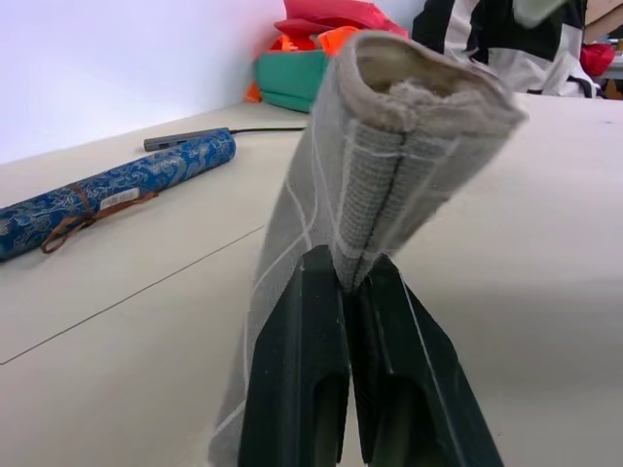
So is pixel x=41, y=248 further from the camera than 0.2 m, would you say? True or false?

true

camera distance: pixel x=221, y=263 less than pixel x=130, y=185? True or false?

true

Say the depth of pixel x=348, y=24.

0.618 m

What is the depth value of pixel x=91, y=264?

0.273 m

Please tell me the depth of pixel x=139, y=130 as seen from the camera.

0.594 m

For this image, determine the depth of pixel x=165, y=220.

0.326 m

